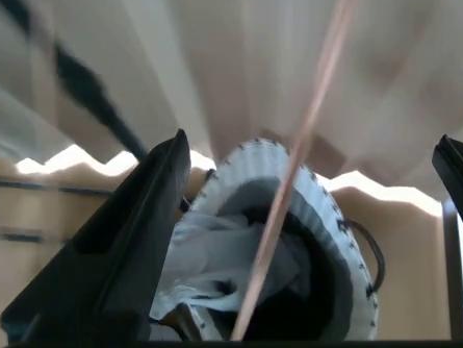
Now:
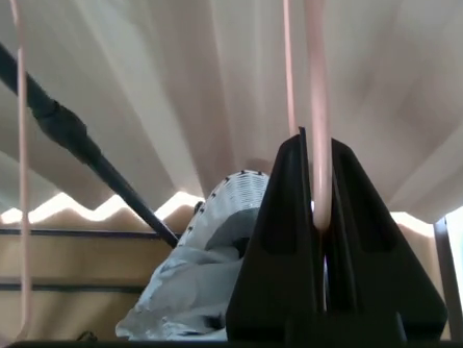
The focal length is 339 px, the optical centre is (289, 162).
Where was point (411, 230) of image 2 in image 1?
[419, 209]
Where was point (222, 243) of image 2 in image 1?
[232, 210]
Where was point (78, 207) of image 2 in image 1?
[92, 161]
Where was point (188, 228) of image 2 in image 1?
[200, 194]
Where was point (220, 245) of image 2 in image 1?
[230, 212]
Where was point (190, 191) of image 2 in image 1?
[204, 154]
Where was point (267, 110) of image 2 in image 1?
[289, 80]
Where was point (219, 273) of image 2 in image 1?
[229, 240]
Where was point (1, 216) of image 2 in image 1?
[17, 165]
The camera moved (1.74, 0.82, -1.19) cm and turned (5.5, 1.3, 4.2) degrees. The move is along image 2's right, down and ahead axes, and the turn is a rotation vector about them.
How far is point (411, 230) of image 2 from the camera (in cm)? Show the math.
In image 1: (419, 209)
Lens distortion: small
Without the rotation = (419, 209) rotated by (-5.5, -1.3, -4.2) degrees = (417, 233)
Disparity in x = 417 - 411 = 6 px, too small to triangulate
Depth ≈ 117.3 cm
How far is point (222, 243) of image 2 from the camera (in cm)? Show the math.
In image 1: (232, 210)
Lens distortion: small
Without the rotation = (232, 210) rotated by (-5.5, -1.3, -4.2) degrees = (228, 248)
Disparity in x = 228 - 222 = 6 px, too small to triangulate
Depth ≈ 76.0 cm
